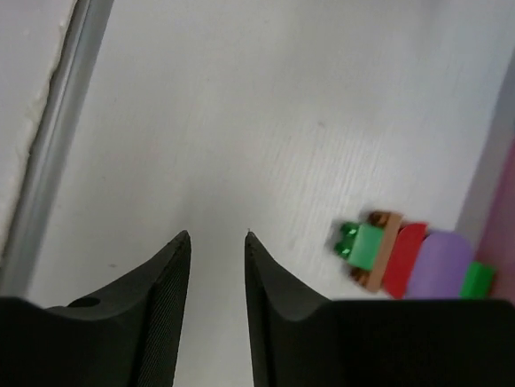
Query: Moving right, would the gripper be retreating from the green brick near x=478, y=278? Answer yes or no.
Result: No.
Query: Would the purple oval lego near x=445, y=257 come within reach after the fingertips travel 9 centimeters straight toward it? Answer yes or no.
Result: No.
